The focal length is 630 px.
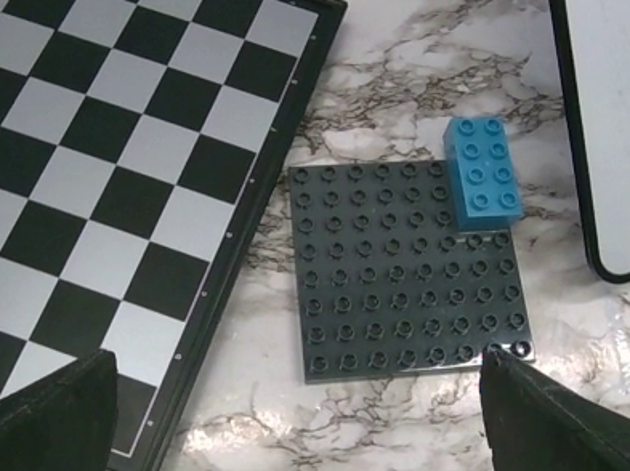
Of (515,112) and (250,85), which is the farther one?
(515,112)

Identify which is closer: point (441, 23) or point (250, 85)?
point (250, 85)

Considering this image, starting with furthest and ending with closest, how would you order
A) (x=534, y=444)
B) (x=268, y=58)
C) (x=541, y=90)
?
(x=541, y=90) → (x=268, y=58) → (x=534, y=444)

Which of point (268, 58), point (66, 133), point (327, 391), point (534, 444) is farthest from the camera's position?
point (268, 58)

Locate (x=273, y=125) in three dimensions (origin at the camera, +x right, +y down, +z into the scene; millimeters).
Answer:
(-24, -64, 374)

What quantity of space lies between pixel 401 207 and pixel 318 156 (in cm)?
6.2

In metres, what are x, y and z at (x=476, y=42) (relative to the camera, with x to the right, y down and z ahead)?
(0.110, -0.130, 0.432)

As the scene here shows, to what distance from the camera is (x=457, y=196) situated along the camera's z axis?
0.363 meters

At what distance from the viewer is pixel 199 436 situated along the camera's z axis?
322mm

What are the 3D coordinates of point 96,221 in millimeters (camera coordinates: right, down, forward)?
(-118, -7, 342)

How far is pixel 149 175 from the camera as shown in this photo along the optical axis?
1.167 ft

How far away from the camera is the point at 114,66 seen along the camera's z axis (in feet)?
1.257

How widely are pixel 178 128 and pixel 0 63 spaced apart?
0.114 m

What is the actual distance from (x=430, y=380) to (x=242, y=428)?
10.5 cm

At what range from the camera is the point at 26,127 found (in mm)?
363

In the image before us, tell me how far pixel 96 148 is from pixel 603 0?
271 mm

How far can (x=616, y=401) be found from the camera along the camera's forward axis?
13.41 inches

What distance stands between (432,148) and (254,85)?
11.6 centimetres

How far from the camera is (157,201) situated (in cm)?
35.0

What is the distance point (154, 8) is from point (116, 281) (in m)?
0.179

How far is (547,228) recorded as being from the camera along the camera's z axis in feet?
1.248

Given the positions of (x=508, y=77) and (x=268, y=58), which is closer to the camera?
(x=268, y=58)

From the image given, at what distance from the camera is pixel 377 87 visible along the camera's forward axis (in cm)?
41.3
